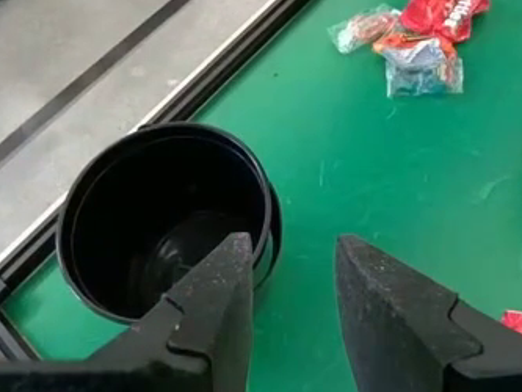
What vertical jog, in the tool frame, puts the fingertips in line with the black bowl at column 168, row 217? It's 134 mm down in the gripper's frame.
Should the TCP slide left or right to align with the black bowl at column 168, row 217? I'd say left.
